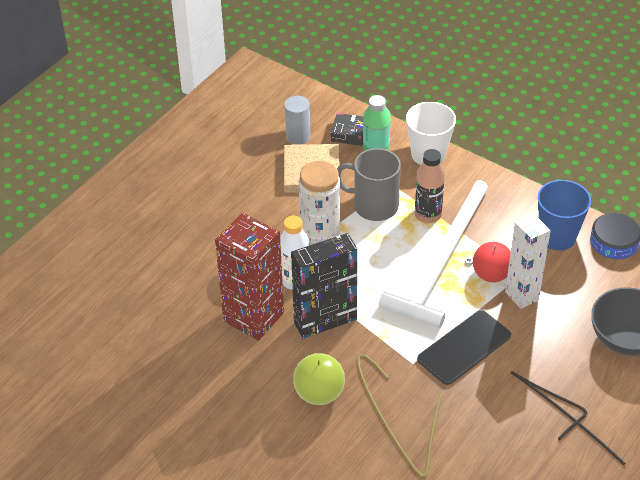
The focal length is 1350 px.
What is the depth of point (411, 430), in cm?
210.8
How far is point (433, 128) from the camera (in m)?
2.52
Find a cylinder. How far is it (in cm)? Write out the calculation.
Location: (297, 120)
Opposite edges: (297, 96), (297, 144)
Size in pixels = 144 - 96 = 48 px
True size ≈ 9.2 cm
Depth = focal length × true size / size in pixels = 1350 × 9.2 / 48 = 258.7 cm
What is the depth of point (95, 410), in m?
2.14
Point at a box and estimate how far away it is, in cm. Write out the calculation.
Location: (347, 129)
Opposite edges: (332, 127), (362, 131)
Size in pixels = √((362 - 332)² + (131 - 127)²) = 30 px
True size ≈ 5.7 cm
Depth = focal length × true size / size in pixels = 1350 × 5.7 / 30 = 256.5 cm
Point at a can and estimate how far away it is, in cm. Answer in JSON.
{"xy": [615, 236], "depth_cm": 233.1}
